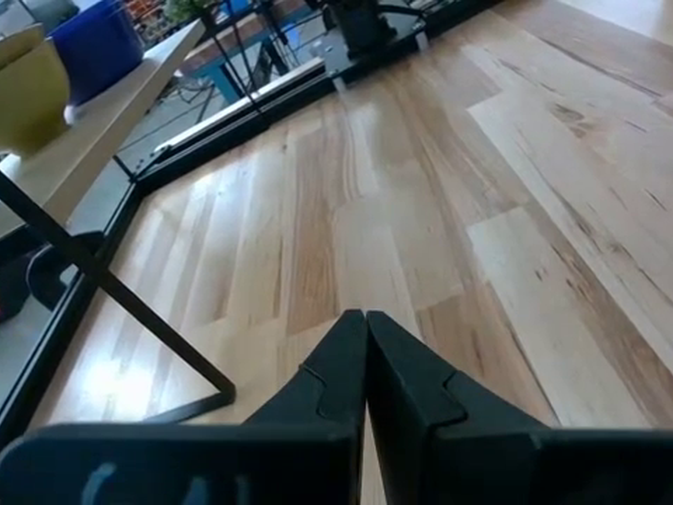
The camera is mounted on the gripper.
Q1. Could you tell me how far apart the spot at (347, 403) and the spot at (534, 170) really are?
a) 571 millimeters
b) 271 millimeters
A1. b

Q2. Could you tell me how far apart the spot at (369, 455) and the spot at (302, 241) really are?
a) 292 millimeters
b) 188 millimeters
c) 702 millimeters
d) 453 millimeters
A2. b

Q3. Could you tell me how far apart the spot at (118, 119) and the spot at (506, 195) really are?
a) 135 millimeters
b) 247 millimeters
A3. b

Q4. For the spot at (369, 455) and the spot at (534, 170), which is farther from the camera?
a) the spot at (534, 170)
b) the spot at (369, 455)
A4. a

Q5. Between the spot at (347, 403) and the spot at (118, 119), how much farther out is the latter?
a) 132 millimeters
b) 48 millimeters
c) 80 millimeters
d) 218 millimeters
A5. d

